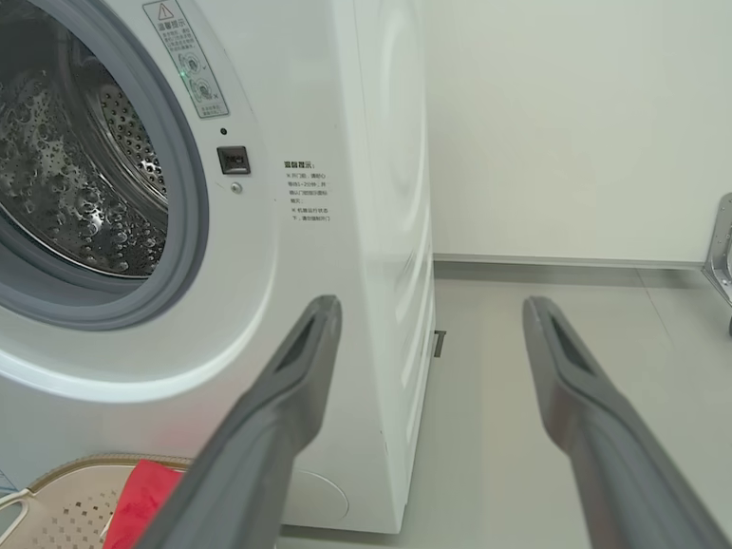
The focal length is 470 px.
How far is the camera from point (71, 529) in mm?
506

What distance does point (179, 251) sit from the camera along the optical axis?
39.7 cm

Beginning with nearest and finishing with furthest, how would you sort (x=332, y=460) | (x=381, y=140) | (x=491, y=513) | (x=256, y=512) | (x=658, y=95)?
1. (x=256, y=512)
2. (x=381, y=140)
3. (x=332, y=460)
4. (x=491, y=513)
5. (x=658, y=95)

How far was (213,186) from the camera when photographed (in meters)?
0.369

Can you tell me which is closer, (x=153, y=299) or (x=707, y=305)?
(x=153, y=299)

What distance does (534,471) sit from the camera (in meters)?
0.594

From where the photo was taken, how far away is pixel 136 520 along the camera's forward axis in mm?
441

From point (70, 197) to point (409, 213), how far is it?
0.486 metres

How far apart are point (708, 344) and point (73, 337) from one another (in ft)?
3.154

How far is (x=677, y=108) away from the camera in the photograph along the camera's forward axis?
0.765 meters

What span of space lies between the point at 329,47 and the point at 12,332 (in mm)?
435

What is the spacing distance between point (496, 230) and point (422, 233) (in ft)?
1.097

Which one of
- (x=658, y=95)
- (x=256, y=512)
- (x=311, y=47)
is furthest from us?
(x=658, y=95)

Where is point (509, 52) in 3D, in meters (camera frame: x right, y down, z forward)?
(0.245, -0.380, 0.794)

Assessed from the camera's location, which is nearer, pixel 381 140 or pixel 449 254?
pixel 381 140

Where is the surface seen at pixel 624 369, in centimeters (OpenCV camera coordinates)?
(44.3, 16.3, 74.9)

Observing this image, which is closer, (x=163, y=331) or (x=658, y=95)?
(x=163, y=331)

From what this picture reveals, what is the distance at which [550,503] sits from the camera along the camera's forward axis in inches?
21.56

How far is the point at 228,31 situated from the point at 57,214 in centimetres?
48.2

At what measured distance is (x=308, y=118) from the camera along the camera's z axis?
31.3 centimetres

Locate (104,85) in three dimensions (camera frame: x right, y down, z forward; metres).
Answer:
(-0.389, -0.281, 0.744)

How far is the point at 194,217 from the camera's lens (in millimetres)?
382

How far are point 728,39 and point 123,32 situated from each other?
85.6cm
